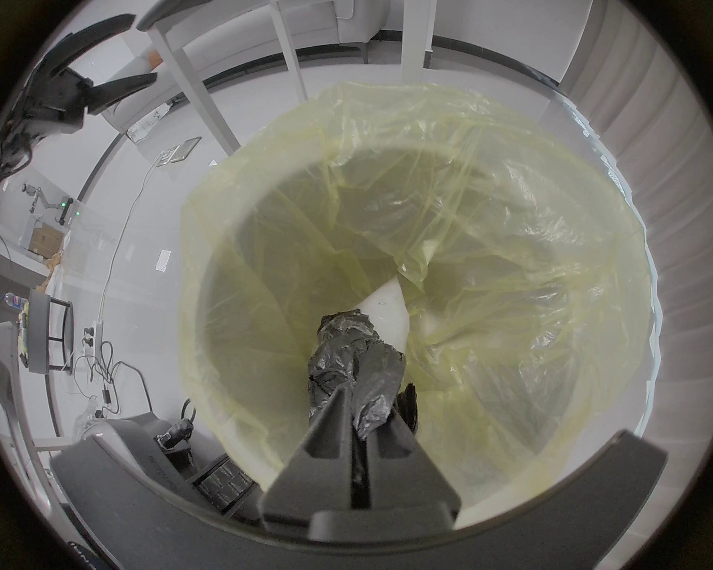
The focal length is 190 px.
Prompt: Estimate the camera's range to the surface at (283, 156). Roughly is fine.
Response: I'd say 4 inches.

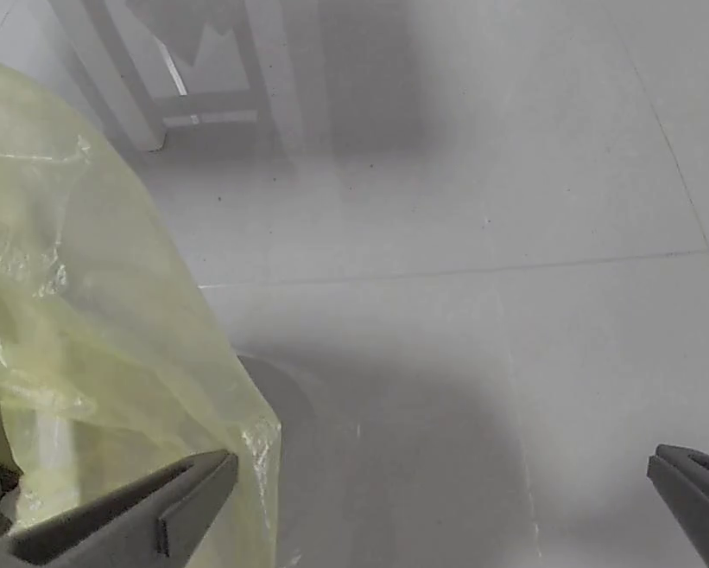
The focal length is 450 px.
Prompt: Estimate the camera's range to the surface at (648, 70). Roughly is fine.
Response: I'd say 16 inches.

